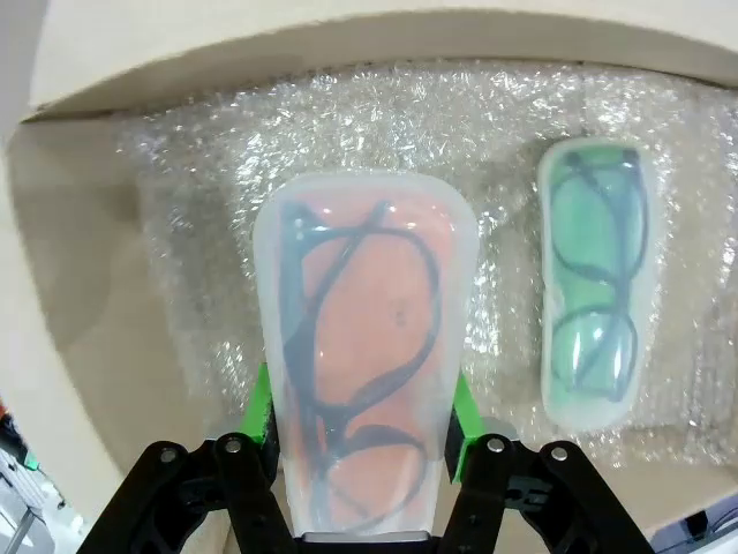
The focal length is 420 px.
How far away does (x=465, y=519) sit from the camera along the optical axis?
0.07 metres

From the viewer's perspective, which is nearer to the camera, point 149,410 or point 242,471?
point 242,471

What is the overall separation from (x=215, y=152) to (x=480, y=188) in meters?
0.14

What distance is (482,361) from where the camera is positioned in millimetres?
235

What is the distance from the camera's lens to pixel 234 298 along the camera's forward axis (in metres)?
0.23

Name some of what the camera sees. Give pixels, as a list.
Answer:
- pink glasses pack (363, 347)
- mint-green glasses pack (590, 300)

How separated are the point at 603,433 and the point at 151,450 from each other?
0.893 feet

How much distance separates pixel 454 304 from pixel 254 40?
95 millimetres

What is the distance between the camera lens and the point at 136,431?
16.3 centimetres

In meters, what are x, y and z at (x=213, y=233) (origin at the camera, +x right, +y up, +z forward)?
(-0.083, 0.027, 0.211)

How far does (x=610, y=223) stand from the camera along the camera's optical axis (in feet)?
0.58

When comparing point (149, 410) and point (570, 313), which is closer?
point (149, 410)

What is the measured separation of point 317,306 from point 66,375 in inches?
4.16

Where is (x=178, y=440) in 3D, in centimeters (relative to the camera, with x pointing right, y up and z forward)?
(-10.1, -8.2, 19.4)

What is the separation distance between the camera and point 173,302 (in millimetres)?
207

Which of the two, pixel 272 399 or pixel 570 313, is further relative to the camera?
pixel 570 313

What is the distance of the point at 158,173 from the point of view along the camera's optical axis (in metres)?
0.19

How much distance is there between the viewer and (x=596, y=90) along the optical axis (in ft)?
0.58
